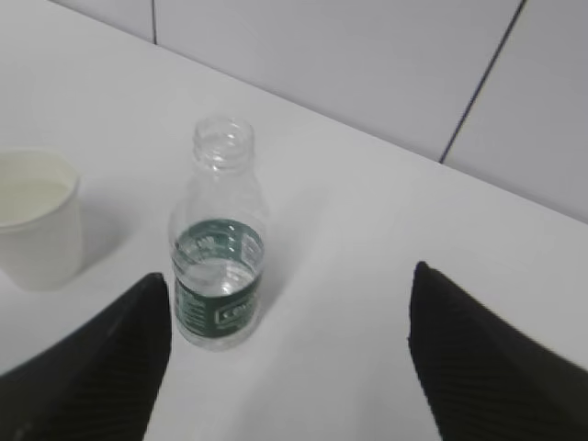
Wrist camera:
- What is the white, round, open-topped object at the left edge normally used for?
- Holding drinks
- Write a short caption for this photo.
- A bottle and a white cup on a white table
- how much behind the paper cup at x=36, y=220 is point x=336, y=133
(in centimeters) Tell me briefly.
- About 24.4cm.
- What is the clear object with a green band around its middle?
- It is a clear bottle with a green label or band.
